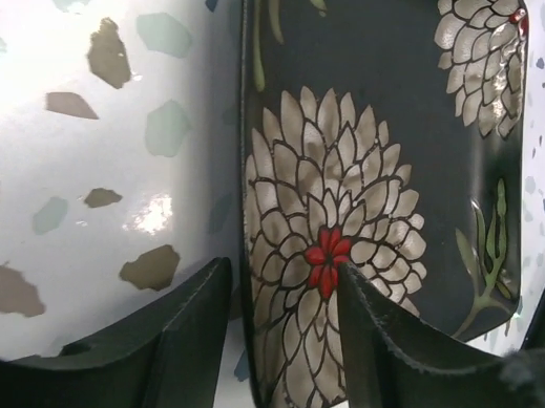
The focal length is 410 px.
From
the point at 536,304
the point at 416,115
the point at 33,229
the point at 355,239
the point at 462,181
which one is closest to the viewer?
the point at 33,229

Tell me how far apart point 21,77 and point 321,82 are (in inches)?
4.00

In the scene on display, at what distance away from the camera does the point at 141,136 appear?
13.4cm

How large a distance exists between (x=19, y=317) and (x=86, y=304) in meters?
0.02

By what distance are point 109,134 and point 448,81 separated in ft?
0.58

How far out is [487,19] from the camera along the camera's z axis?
0.707 ft

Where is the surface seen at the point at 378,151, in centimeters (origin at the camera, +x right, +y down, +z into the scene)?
(5.0, -2.5, 18.8)

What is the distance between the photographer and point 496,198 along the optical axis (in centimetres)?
23.6

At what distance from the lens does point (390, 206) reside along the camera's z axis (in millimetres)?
195

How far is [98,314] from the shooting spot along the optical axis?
130 millimetres

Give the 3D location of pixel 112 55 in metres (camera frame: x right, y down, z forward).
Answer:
(-0.048, -0.045, 0.128)

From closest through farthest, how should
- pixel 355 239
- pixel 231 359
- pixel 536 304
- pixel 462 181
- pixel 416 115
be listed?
pixel 231 359 < pixel 355 239 < pixel 416 115 < pixel 462 181 < pixel 536 304

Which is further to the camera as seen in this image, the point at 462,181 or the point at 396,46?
the point at 462,181

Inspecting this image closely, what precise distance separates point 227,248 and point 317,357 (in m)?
0.06

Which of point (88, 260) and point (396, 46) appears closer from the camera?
point (88, 260)

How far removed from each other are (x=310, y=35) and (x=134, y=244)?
101 mm

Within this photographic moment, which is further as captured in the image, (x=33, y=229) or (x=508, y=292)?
(x=508, y=292)

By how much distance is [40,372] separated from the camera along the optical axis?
4.2 cm

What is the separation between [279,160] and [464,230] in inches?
5.44

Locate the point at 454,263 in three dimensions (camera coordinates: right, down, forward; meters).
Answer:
(0.103, 0.034, 0.224)

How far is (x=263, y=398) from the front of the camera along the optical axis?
13.5 cm

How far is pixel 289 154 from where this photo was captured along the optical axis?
0.505 ft

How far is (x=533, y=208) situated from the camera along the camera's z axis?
12.48 inches
